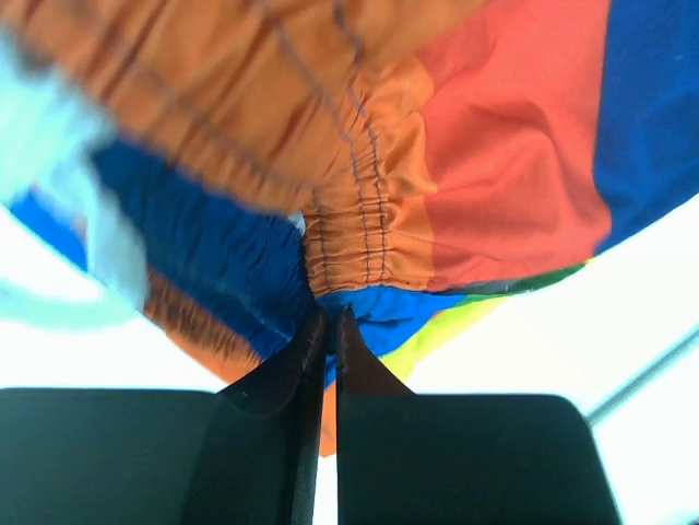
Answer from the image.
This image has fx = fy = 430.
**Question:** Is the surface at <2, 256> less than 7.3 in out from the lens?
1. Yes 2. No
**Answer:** 1.

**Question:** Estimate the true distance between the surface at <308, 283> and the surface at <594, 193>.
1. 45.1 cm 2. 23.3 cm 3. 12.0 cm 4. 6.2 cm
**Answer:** 3.

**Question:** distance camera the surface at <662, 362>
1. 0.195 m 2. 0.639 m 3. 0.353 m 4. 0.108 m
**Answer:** 3.

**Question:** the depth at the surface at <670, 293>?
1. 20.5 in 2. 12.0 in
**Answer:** 2.

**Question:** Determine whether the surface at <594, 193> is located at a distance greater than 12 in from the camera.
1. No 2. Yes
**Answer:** 1.

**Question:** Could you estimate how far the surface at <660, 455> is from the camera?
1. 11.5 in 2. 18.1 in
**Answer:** 2.

